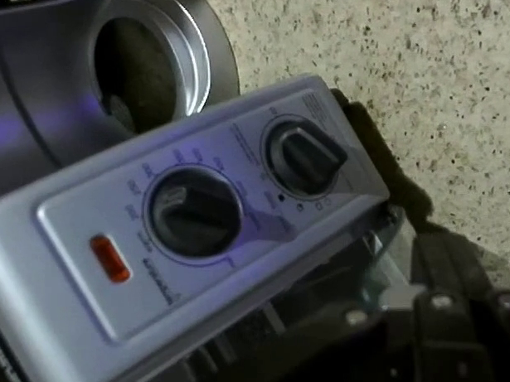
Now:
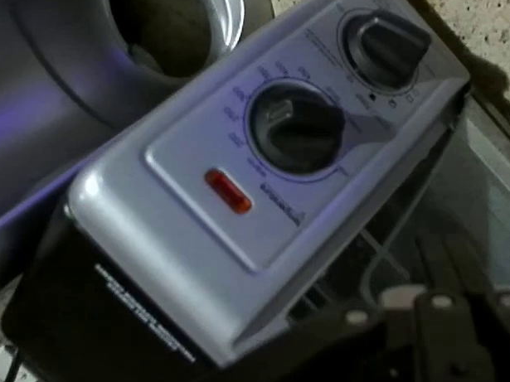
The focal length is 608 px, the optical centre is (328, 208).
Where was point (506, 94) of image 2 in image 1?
[428, 219]
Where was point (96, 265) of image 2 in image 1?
out of view
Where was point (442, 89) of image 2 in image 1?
[356, 203]
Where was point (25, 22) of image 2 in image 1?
[5, 57]
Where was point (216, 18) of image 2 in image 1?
[183, 90]
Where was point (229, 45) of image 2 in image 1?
[189, 117]
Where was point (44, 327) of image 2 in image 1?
out of view
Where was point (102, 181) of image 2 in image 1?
out of view
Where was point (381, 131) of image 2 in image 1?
[281, 231]
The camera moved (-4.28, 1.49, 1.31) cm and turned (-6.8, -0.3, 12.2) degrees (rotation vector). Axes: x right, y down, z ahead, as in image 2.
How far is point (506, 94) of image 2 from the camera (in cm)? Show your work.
Same point in image 1: (428, 219)
Lens distortion: small
Corrected for the turn = (428, 219) rotated by (6.8, 0.3, -12.2) degrees = (424, 125)
Disparity in x = 424 - 506 = -82 px
Pixels from centre = 424 - 328 = 96 px
Depth = (focal length × move right - pixels from centre × move ahead) / disparity = (608 × (-4.28) - 96 × 1.31) / (-82) = (-2602.24 - 125.76) / (-82) = -2728 / (-82) = 33.3 cm
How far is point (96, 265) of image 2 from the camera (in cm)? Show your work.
Same point in image 1: out of view, so can't triangulate
Depth by eye ≈ 22.8 cm
